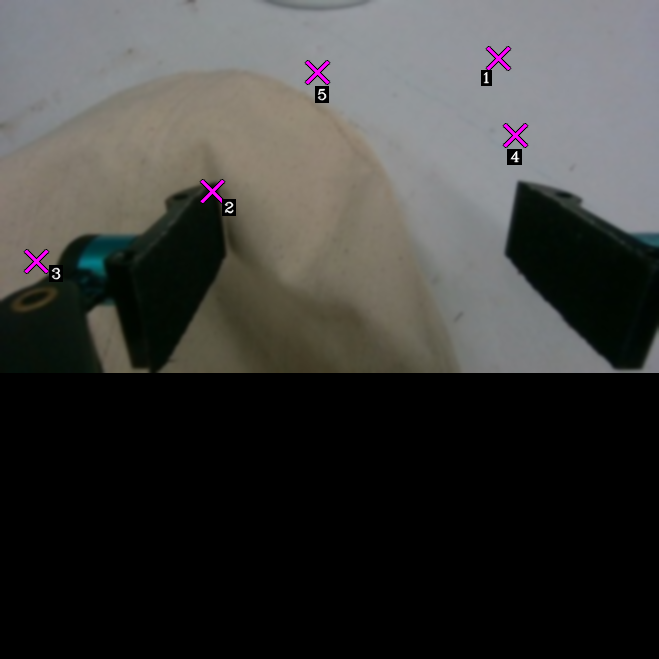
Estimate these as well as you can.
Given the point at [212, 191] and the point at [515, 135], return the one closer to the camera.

The point at [212, 191].

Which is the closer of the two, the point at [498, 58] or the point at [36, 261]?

The point at [36, 261].

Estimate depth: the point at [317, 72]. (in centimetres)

17.8 cm.

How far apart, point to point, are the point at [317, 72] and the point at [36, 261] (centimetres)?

14.1 cm.

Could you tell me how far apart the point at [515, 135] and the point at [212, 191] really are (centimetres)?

14.0 cm.

